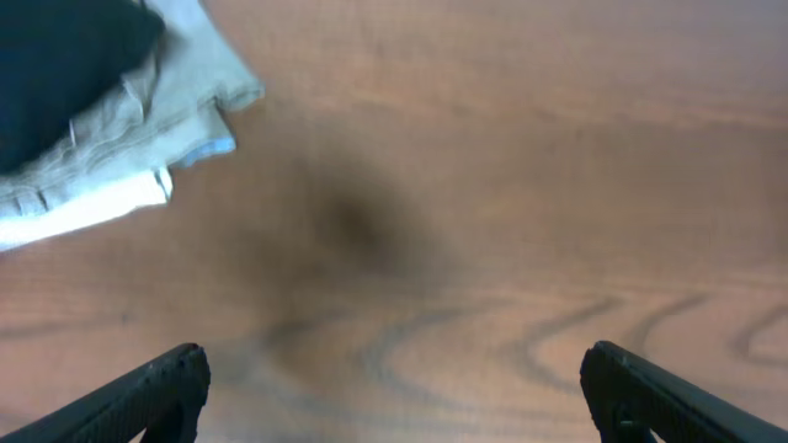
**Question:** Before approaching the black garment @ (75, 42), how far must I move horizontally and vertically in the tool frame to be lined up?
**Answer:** Left 21.4 centimeters and up 6.4 centimeters

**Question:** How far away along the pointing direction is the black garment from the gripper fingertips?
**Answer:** 21.7 centimeters

